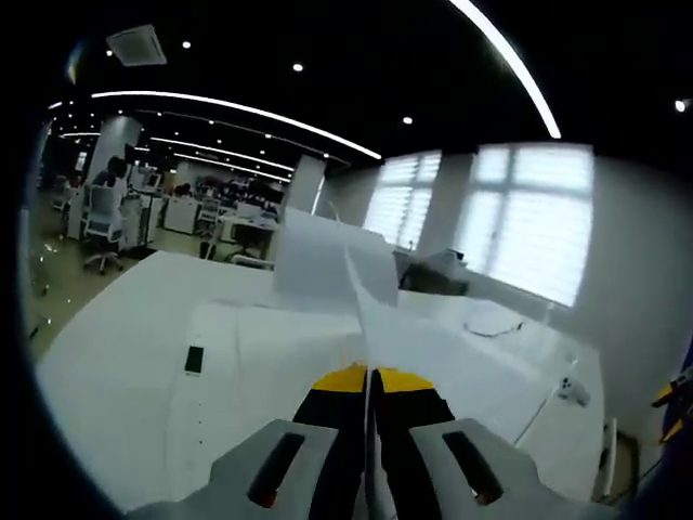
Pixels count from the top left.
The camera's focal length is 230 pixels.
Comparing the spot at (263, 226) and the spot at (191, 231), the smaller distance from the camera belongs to the spot at (263, 226).
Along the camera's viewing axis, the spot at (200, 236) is 4.2 m out.
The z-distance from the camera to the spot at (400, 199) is 3.9 m.
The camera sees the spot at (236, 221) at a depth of 2.9 m.
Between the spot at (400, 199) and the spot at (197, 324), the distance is 4.0 m.
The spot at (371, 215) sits 4.5 m from the camera.
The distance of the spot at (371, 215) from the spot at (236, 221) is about 2.6 m.
